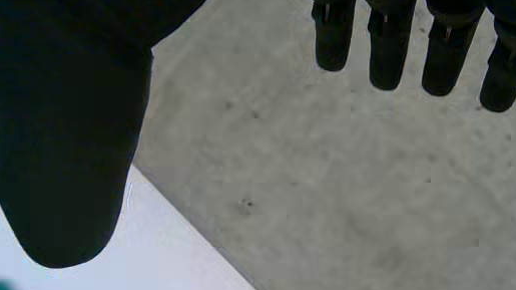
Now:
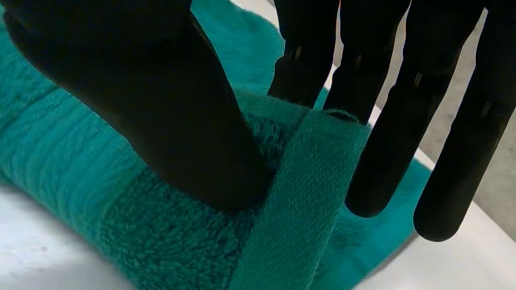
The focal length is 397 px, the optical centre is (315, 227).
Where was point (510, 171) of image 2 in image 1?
[297, 264]
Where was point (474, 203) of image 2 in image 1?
out of view
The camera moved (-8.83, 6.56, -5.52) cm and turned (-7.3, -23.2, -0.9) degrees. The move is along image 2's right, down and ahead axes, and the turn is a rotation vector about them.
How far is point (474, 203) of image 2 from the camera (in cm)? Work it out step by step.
Match in image 1: out of view, so can't triangulate
Depth ≈ 58.9 cm
